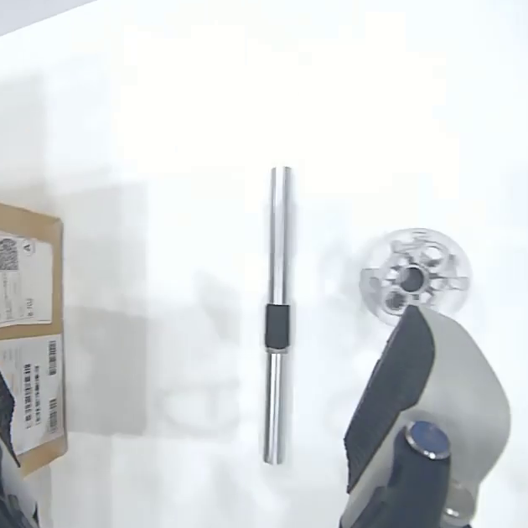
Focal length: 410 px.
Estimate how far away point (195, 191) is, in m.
0.342
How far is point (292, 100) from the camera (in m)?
0.310
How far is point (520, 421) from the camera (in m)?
0.258
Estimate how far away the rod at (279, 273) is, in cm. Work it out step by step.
Actual span ≈ 22.8 cm
Edges: (272, 464), (283, 167)
Apparent span = √((283 − 272)² + (464 − 167)²) = 297 px
Depth = focal length × actual span / apparent span = 410 × 22.8 / 297 = 31.5 cm
